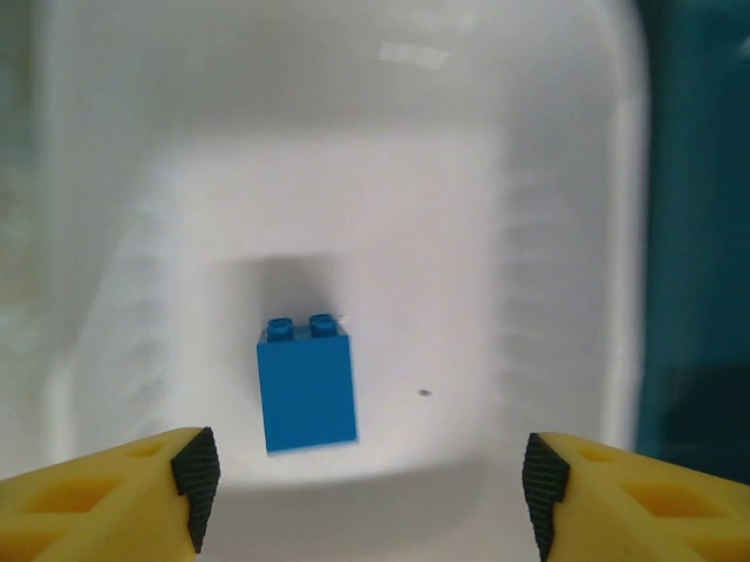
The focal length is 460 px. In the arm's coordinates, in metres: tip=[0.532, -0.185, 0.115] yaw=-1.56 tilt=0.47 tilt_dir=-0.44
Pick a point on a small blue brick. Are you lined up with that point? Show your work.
Small blue brick: pixel (302, 360)
Where the gripper would land: (330, 380)
Gap right in the picture: about -0.010 m
Gap up in the picture: about 0.007 m
Picture right, in the arm's axes = (cos(yaw), sin(yaw)) = (cos(-1.56), sin(-1.56)) = (0.011, -1.000)
Picture up, in the arm's axes = (-sin(yaw), cos(yaw)) = (1.000, 0.011)
Move = gap right * picture right + gap up * picture up = -0.010 * (0.011, -1.000) + 0.007 * (1.000, 0.011) = (0.007, 0.010) m
Goal = tip + move = (0.532, -0.185) + (0.007, 0.010) = (0.539, -0.175) m
Distance to move = sqrt(0.007^2 + 0.010^2) = 0.012 m
Lined up (within 0.02 m)? 0.012 < 0.02, so yes
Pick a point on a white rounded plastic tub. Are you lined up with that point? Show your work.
White rounded plastic tub: pixel (410, 169)
Where the gripper would land: (330, 380)
Gap right in the picture: about 0.036 m
Gap up in the picture: about 0.078 m
Picture right, in the arm's axes = (cos(yaw), sin(yaw)) = (cos(-1.56), sin(-1.56)) = (0.011, -1.000)
Picture up, in the arm's axes = (-sin(yaw), cos(yaw)) = (1.000, 0.011)
Move = gap right * picture right + gap up * picture up = 0.036 * (0.011, -1.000) + 0.078 * (1.000, 0.011) = (0.078, -0.035) m
Goal = tip + move = (0.532, -0.185) + (0.078, -0.035) = (0.610, -0.220) m
Distance to move = sqrt(0.078^2 + (-0.035)^2) = 0.085 m
Lined up (within 0.02 m)? 0.085 >= 0.02, so no
